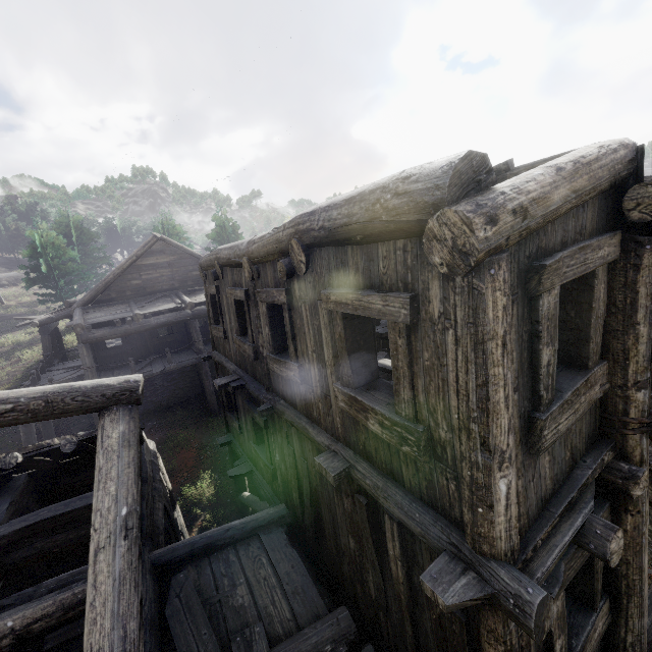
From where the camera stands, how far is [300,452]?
5.46 meters

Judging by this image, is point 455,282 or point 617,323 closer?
point 455,282

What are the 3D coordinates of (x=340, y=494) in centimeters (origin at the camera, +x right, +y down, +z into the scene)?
(20, 231, 447)

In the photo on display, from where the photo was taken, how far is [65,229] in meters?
37.4

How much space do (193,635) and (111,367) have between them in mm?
15218

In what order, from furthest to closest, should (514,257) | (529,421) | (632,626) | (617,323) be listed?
(632,626), (617,323), (529,421), (514,257)

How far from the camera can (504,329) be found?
2166mm

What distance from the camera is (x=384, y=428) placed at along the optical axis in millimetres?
3166

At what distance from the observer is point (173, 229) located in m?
41.0

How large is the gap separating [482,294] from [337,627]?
4485mm

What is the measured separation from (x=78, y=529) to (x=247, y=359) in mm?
4464

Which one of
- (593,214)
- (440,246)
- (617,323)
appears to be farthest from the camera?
(617,323)

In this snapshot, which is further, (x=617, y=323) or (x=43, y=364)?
(x=43, y=364)

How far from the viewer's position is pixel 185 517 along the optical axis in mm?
11570

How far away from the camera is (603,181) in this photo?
266 centimetres

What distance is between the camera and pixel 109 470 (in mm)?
3871

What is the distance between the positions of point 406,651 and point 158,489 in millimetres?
5742

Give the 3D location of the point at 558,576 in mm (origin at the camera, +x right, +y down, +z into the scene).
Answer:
(2095, 2251, 2934)

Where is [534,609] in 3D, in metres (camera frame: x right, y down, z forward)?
(1.38, 1.87, 2.15)

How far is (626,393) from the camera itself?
3.28 meters

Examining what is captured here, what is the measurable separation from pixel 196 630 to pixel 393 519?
2951mm

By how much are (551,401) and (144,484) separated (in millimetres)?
7406

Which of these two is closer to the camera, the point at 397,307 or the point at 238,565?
the point at 397,307
